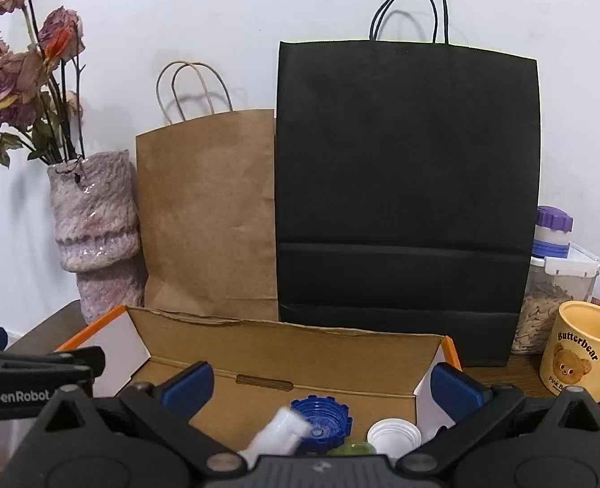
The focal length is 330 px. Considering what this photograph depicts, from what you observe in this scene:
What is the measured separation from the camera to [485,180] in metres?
0.26

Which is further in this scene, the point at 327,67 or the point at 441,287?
the point at 441,287

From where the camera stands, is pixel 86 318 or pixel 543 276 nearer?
pixel 543 276

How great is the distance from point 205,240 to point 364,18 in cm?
33.7

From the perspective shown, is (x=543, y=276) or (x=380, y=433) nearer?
(x=380, y=433)

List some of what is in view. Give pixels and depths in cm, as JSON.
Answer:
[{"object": "blue cap", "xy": [322, 420], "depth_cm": 22.5}]

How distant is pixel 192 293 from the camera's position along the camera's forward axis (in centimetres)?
39.9

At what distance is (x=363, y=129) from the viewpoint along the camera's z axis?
282 millimetres

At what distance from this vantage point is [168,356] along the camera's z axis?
1.078ft

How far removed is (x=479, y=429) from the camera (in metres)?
0.06

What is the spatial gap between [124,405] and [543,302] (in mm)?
377

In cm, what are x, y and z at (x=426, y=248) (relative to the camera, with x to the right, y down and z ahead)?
(11.7, 0.3, 29.3)

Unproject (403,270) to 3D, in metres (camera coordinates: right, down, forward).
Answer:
(0.097, 0.024, 0.302)

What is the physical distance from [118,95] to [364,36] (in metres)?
0.37

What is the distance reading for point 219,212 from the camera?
37.0 cm

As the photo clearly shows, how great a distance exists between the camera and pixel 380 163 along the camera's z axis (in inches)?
11.23

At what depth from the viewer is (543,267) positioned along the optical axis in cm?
27.1

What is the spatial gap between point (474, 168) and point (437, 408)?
206mm
